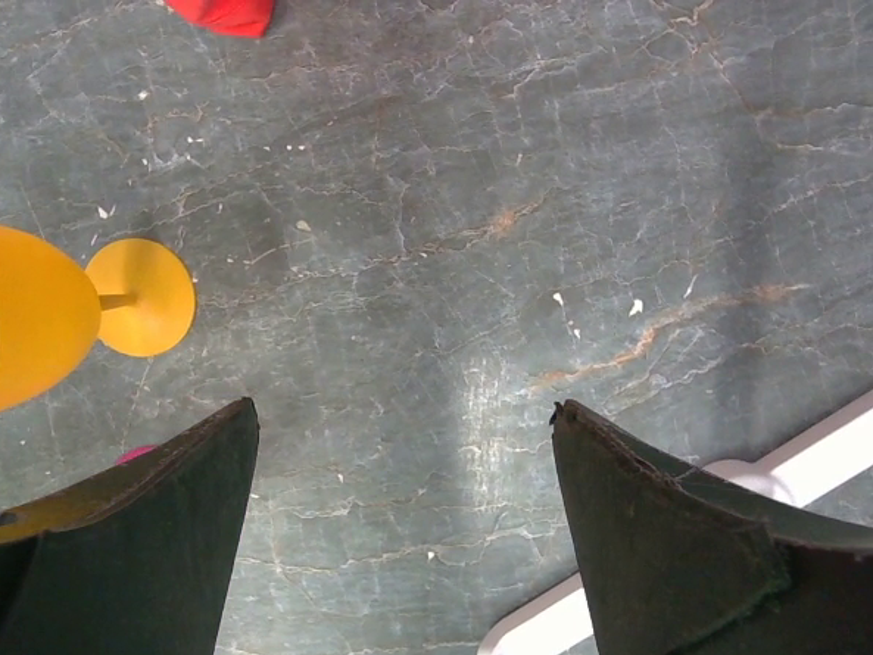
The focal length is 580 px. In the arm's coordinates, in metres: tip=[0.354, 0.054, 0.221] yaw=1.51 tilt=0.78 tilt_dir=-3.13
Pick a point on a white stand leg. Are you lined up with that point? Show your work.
White stand leg: at (841, 448)
Going straight down, the gripper lands at: (427, 343)
Offset right in the picture ≈ 0.244 m
Offset up in the picture ≈ -0.058 m
Picture right, in the arm's axes = (cos(yaw), sin(yaw)) = (cos(1.51), sin(1.51)) = (0.061, 0.998)
Picture up, in the arm's axes = (-sin(yaw), cos(yaw)) = (-0.998, 0.061)
Move = offset right × picture right + offset up × picture up = 0.244 × (0.061, 0.998) + (-0.058) × (-0.998, 0.061) = (0.073, 0.240) m
Target = tip + move = (0.354, 0.054) + (0.073, 0.240) = (0.427, 0.294) m
Length of the move = √(0.073² + 0.240²) = 0.251 m
Lined up (within 0.02 m)? 0.251 ≥ 0.02, so no
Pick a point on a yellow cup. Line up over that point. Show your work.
Yellow cup: at (19, 308)
Going straight down, the gripper lands at: (427, 343)
Offset right in the picture ≈ -0.144 m
Offset up in the picture ≈ 0.027 m
Picture right, in the arm's axes = (cos(yaw), sin(yaw)) = (cos(1.51), sin(1.51)) = (0.061, 0.998)
Picture up, in the arm's axes = (-sin(yaw), cos(yaw)) = (-0.998, 0.061)
Move = offset right × picture right + offset up × picture up = -0.144 × (0.061, 0.998) + 0.027 × (-0.998, 0.061) = (-0.036, -0.142) m
Target = tip + move = (0.354, 0.054) + (-0.036, -0.142) = (0.318, -0.088) m
Length of the move = √((-0.036)² + (-0.142)²) = 0.146 m
Lined up before moving (within 0.02 m)? 0.146 ≥ 0.02, so no
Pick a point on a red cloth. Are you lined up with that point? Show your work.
Red cloth: at (245, 21)
Going straight down, the gripper lands at: (427, 343)
Offset right in the picture ≈ -0.100 m
Offset up in the picture ≈ 0.179 m
Picture right, in the arm's axes = (cos(yaw), sin(yaw)) = (cos(1.51), sin(1.51)) = (0.061, 0.998)
Picture up, in the arm's axes = (-sin(yaw), cos(yaw)) = (-0.998, 0.061)
Move = offset right × picture right + offset up × picture up = -0.100 × (0.061, 0.998) + 0.179 × (-0.998, 0.061) = (-0.185, -0.089) m
Target = tip + move = (0.354, 0.054) + (-0.185, -0.089) = (0.169, -0.035) m
Length of the move = √((-0.185)² + (-0.089)²) = 0.205 m
Lined up (within 0.02 m)? 0.205 ≥ 0.02, so no
